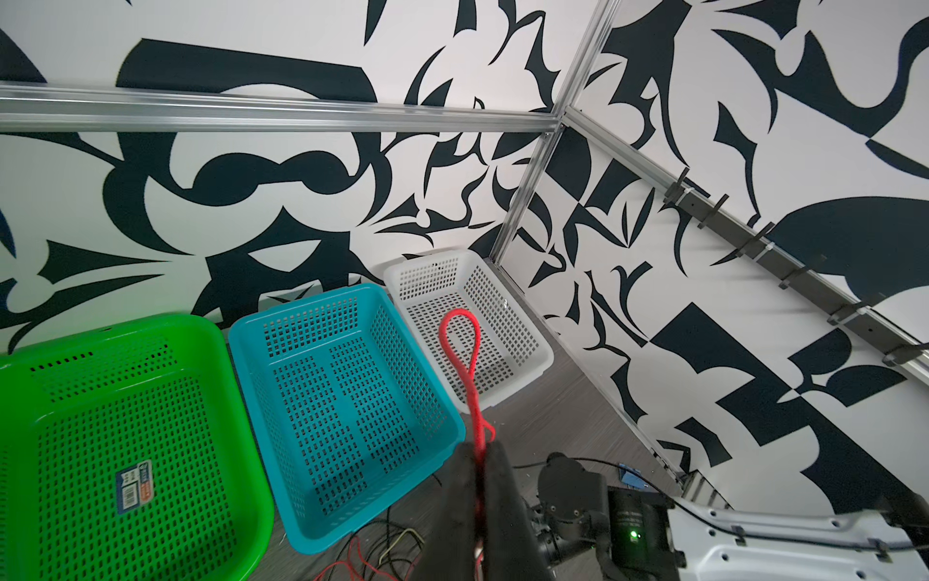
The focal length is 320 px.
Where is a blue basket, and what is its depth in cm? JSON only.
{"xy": [356, 420], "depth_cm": 58.1}
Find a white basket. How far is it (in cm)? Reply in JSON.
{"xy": [437, 283], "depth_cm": 83.2}
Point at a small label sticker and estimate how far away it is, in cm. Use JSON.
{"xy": [133, 479], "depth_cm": 43.6}
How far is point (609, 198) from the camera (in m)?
0.756
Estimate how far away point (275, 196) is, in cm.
51.5
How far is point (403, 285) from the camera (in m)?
0.763
